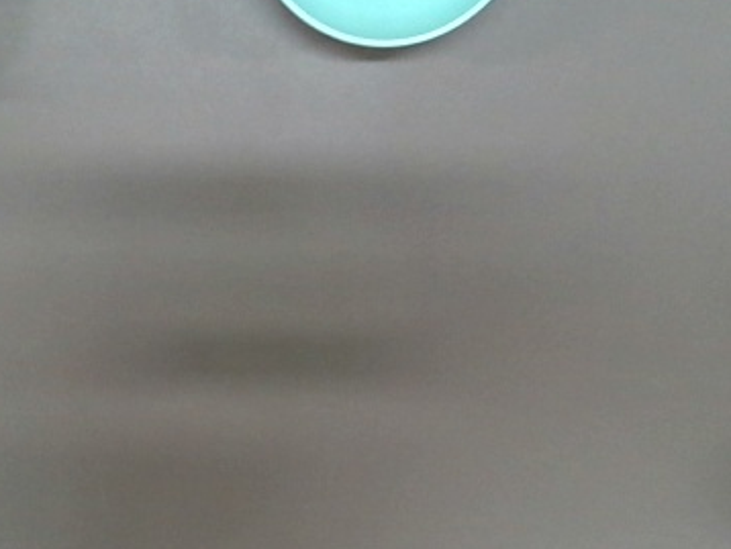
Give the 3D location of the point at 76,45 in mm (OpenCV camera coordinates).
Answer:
(-157, -125, 420)

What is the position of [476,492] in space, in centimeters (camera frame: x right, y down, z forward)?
(7.1, 14.2, 52.1)

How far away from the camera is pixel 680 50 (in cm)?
45.6

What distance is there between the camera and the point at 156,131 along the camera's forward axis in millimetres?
436

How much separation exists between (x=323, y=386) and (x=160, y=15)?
0.236m

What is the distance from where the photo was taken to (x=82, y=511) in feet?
1.628

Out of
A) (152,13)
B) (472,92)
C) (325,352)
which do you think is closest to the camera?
(152,13)

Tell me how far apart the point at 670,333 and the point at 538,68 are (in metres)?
0.182

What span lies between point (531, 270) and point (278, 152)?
0.165m

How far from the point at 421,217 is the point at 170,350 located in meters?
0.170

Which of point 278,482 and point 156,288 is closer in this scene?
point 156,288

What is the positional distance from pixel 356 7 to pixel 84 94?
0.510ft

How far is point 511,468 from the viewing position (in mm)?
518

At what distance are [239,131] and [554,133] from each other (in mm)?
176

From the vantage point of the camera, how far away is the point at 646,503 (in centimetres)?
53.5

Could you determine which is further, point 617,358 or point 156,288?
point 617,358

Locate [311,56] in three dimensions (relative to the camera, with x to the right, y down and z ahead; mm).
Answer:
(-30, -119, 435)

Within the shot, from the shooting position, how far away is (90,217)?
0.445 metres

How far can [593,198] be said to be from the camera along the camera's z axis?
47.4 centimetres

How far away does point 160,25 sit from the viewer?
16.61 inches

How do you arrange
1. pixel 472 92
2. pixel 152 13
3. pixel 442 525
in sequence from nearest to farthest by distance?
pixel 152 13, pixel 472 92, pixel 442 525

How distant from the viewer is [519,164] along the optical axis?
46.4 cm

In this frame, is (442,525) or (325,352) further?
(442,525)
